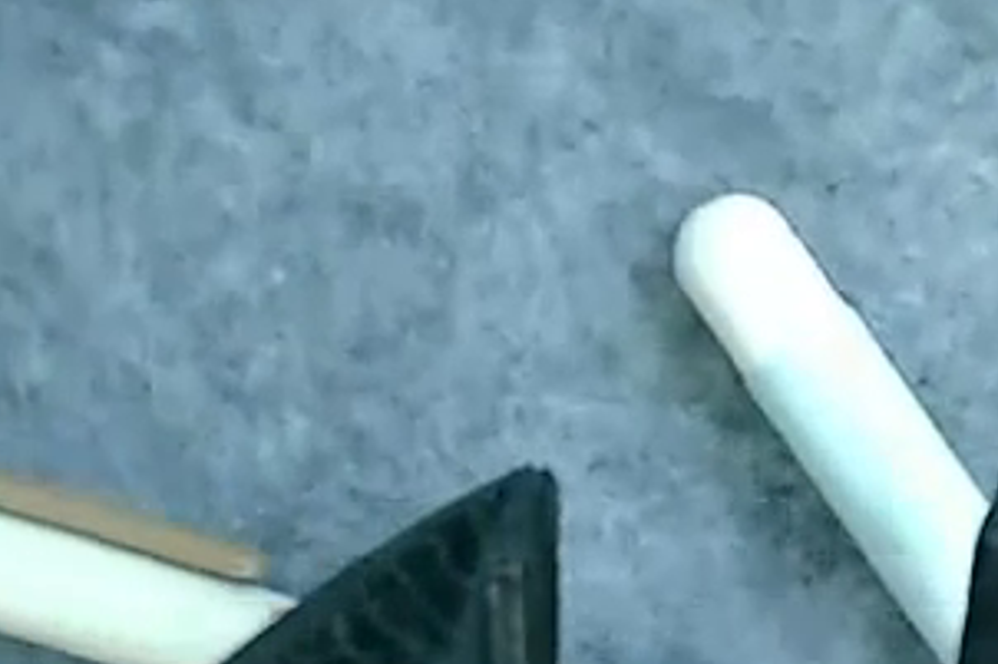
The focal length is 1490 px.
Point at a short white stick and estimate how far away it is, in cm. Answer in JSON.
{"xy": [844, 411], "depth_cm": 13.3}
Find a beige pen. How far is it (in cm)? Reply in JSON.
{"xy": [71, 579], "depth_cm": 13.3}
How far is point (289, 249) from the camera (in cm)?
13.8
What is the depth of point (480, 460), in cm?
14.1
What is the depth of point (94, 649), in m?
0.14
